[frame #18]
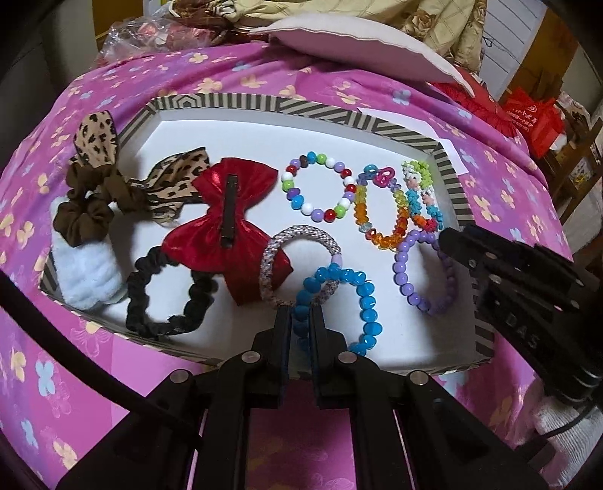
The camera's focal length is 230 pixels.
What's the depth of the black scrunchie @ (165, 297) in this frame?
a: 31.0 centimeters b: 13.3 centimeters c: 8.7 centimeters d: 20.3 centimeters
b
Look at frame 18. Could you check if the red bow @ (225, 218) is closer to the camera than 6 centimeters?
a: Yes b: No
b
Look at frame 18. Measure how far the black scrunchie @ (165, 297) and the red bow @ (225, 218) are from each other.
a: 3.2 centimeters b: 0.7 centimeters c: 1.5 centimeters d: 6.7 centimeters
d
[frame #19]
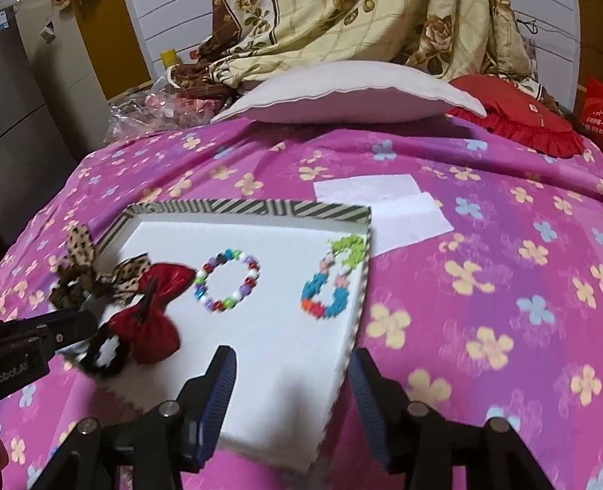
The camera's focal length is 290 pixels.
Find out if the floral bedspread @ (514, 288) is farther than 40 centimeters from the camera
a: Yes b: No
b
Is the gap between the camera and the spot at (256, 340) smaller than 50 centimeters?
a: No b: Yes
b
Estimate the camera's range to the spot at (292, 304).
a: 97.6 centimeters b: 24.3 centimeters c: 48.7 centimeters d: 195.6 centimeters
b
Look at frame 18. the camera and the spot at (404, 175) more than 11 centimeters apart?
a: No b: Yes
b
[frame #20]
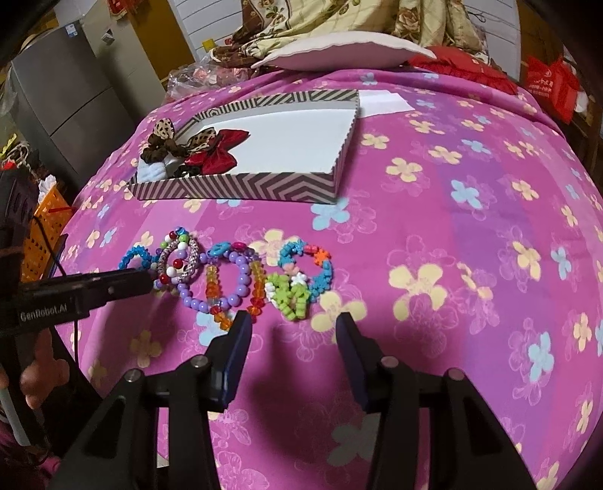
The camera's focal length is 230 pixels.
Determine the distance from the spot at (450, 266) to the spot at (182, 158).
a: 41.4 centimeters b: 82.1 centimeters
a
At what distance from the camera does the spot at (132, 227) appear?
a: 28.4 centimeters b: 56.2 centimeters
a
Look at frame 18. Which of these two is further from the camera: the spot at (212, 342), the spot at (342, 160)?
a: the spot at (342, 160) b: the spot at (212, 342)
a
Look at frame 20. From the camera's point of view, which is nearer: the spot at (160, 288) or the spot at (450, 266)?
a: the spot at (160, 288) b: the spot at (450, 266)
b
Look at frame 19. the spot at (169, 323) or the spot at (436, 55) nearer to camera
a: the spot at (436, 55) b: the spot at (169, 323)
b
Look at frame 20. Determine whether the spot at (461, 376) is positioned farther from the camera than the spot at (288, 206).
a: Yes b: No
b
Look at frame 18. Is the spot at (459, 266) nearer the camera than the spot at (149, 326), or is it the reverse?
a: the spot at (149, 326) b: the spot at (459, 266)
a
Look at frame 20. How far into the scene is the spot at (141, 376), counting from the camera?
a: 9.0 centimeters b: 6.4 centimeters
b
